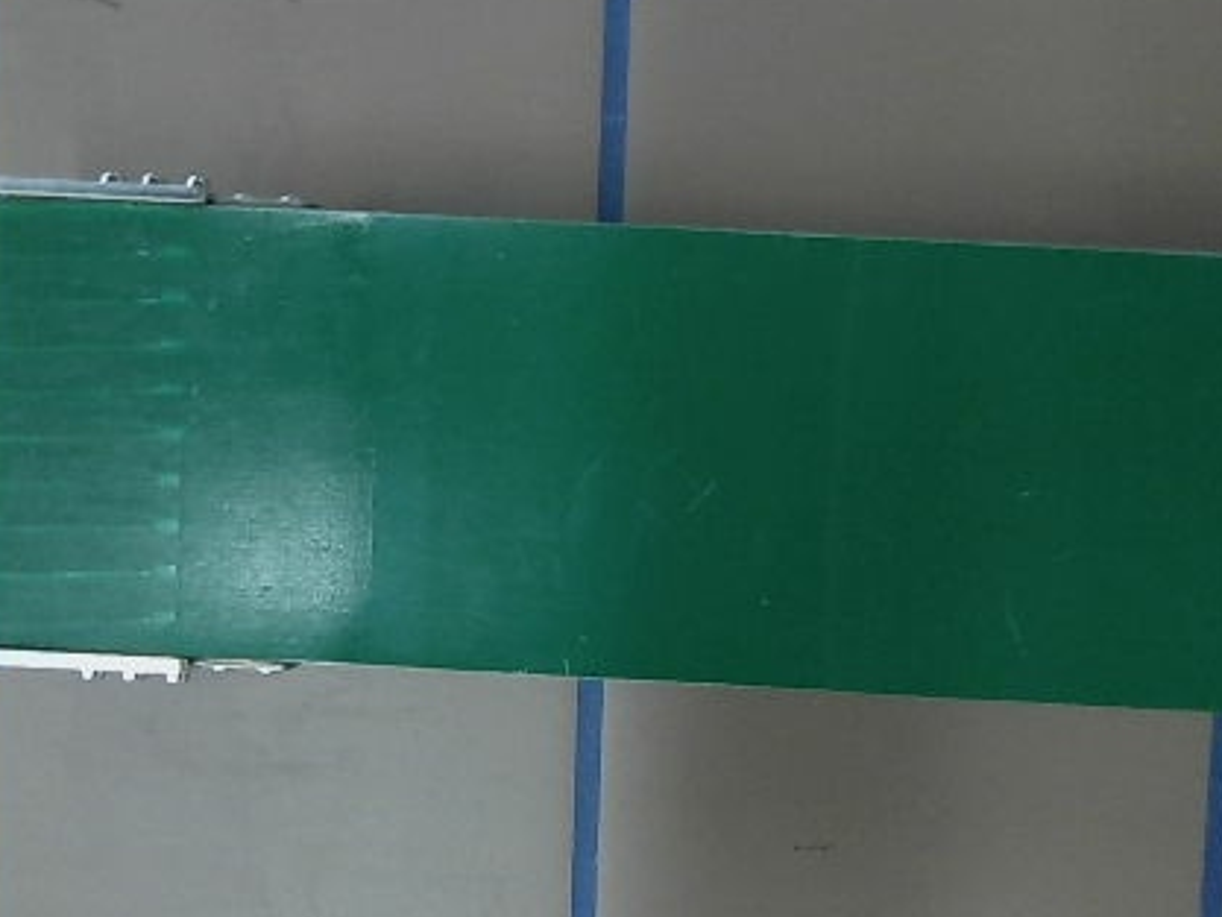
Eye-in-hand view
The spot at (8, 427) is 7cm above the work surface.
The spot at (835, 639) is 8cm above the work surface.
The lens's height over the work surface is 52cm.
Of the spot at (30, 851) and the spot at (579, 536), the spot at (30, 851) is lower.
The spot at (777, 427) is 8cm above the work surface.
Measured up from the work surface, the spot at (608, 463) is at 8cm.
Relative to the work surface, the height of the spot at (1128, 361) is 8cm.
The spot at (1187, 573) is 8cm above the work surface.
